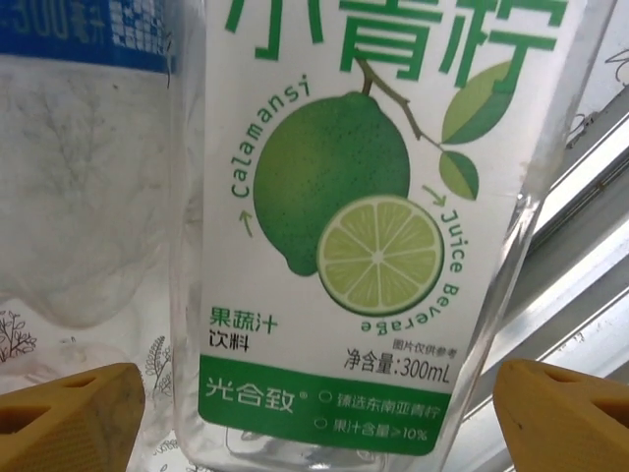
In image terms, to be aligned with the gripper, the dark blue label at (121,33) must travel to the right.
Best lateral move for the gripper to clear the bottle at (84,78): right.
